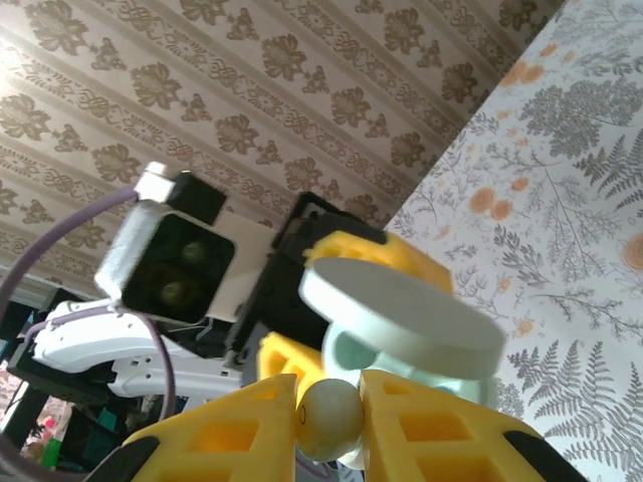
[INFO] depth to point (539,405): 368 millimeters.
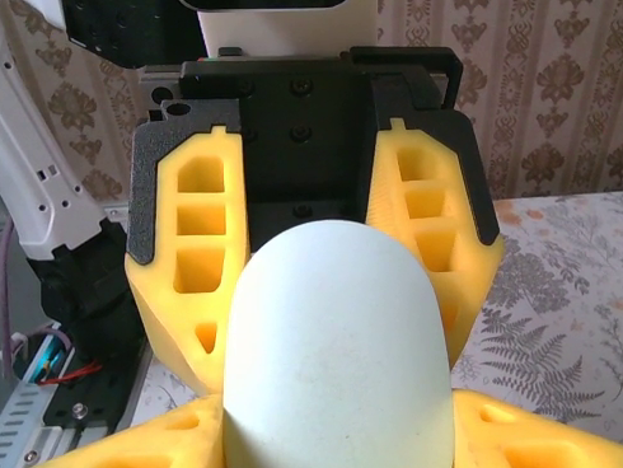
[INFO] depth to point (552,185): 805 millimeters.
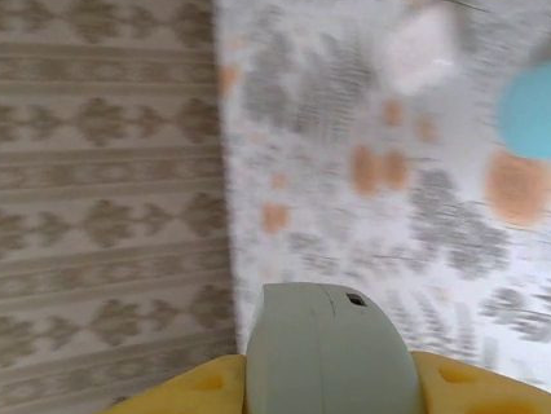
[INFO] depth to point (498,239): 263 millimeters.
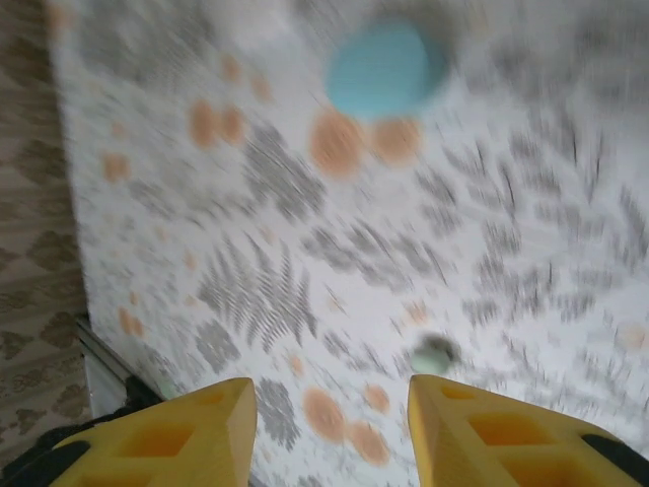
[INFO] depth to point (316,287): 272 millimeters.
